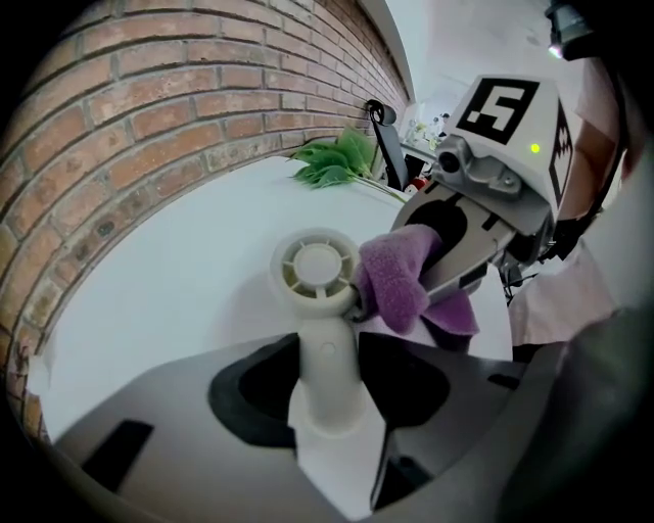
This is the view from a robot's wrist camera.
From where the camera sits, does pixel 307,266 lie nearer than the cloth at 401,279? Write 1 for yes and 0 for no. 0
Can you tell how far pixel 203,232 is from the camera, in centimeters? approx. 17.4 centimeters
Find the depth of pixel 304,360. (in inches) approx. 3.3 inches
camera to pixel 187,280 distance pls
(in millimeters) approx. 130 millimeters
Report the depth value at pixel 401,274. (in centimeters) approx. 7.6 centimeters
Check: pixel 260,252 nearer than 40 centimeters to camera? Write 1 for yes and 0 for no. 1
